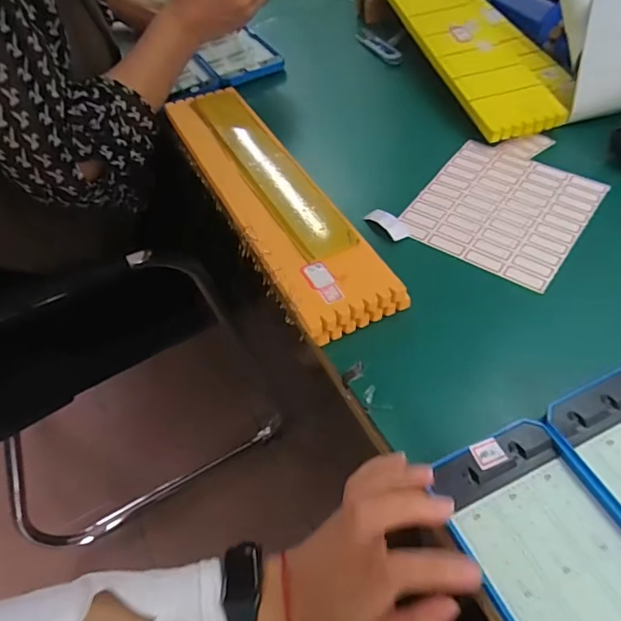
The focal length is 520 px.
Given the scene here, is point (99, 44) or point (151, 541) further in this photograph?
point (151, 541)

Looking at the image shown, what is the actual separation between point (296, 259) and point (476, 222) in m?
0.169

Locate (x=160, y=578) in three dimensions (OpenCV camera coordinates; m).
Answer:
(-0.098, 0.175, 0.337)

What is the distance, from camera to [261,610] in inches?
12.76

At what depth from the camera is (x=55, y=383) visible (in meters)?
0.744

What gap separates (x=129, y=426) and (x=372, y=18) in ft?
3.295

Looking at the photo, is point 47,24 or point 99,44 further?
point 99,44

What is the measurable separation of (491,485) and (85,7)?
612 millimetres

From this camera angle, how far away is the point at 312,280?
388 millimetres

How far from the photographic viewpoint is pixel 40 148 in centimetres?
48.7

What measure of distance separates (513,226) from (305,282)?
0.196 meters

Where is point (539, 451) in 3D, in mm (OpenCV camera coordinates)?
(140, 86, 314)

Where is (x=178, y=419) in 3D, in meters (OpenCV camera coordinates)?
(-0.334, 0.276, 1.306)

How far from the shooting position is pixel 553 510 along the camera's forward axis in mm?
296

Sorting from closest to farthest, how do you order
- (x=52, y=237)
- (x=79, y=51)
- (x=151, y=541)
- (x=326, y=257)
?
1. (x=326, y=257)
2. (x=79, y=51)
3. (x=52, y=237)
4. (x=151, y=541)

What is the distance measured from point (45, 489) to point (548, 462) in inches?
42.63

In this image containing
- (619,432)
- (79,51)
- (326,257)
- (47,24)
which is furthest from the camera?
(79,51)

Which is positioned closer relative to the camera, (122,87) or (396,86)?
(122,87)

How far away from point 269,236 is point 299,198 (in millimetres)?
52

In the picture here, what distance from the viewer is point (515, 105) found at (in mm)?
510

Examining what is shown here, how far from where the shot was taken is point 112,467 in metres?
1.198

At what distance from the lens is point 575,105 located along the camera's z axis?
51.1 centimetres

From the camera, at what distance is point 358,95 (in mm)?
661
